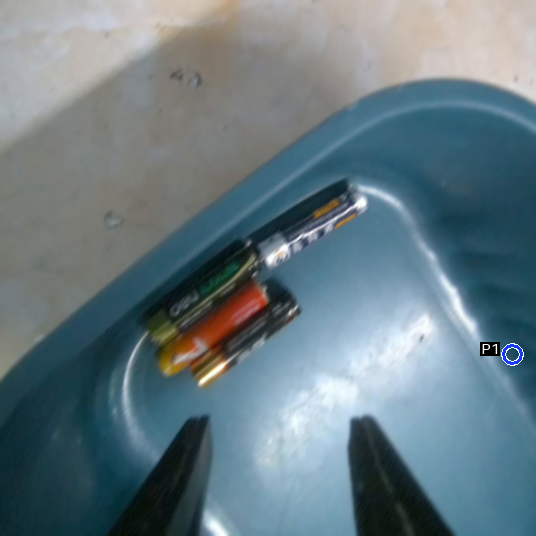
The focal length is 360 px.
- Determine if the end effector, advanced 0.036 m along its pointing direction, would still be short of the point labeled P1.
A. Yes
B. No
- A.
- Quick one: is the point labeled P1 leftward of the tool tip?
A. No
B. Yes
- A.
